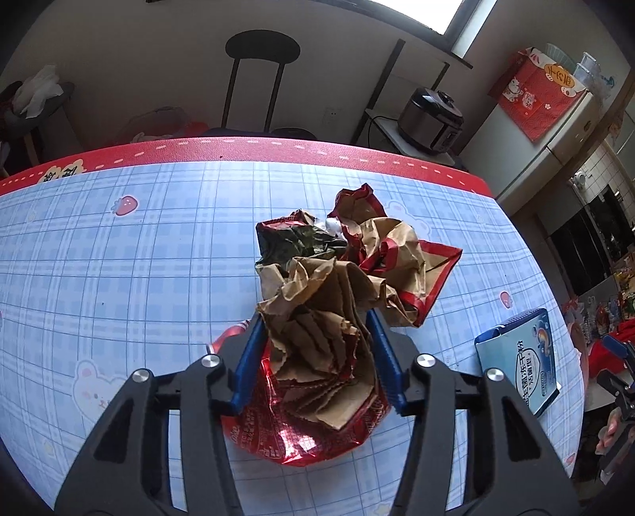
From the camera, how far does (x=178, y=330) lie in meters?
0.144

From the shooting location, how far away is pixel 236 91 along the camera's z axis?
2.658ft

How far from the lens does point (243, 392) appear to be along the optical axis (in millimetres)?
69

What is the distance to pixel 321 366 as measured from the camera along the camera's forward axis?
0.091 m

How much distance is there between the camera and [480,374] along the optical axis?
18.5 cm

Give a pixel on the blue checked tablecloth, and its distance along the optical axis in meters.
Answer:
(118, 278), 0.144 meters

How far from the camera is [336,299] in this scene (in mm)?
98

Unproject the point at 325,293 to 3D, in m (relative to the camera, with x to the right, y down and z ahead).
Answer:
(0.003, 0.016, 0.098)

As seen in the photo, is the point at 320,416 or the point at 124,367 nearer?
the point at 320,416

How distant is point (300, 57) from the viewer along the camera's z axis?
2.487ft

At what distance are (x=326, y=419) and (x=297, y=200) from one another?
7.39 inches

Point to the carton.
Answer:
(520,357)

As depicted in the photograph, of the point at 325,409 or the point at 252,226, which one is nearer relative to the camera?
the point at 325,409

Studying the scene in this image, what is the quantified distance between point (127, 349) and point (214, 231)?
0.118m

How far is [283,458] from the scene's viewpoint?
0.083 m

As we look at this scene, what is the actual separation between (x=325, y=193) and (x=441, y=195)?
181 mm

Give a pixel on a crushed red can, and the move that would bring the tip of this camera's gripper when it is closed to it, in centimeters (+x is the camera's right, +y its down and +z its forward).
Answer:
(294, 433), offset (-1.1, 4.8, -4.0)

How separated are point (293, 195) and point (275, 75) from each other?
2.968ft

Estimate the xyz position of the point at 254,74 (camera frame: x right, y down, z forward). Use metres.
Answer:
(-0.256, -0.733, 0.764)
